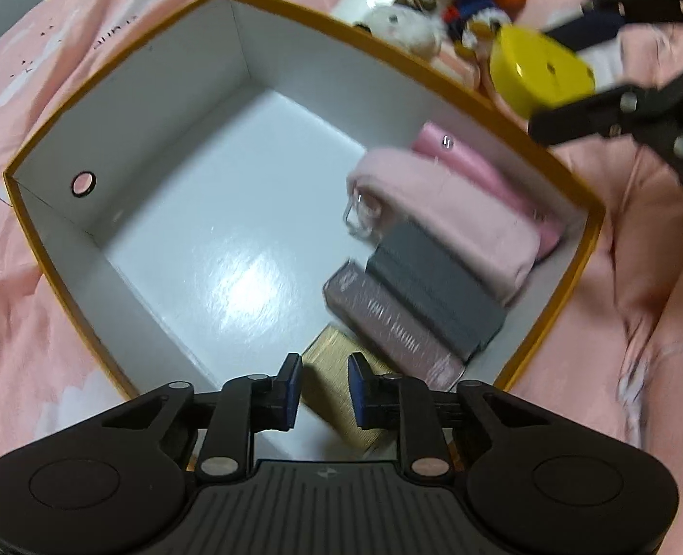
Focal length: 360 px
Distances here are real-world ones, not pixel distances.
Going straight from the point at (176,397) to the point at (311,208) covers 0.202 m.
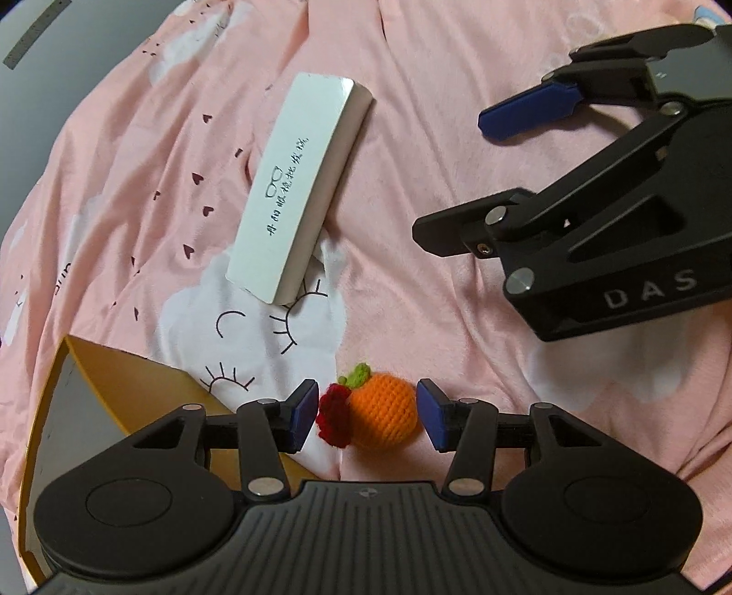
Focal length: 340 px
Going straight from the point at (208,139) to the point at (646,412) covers 0.412 m.
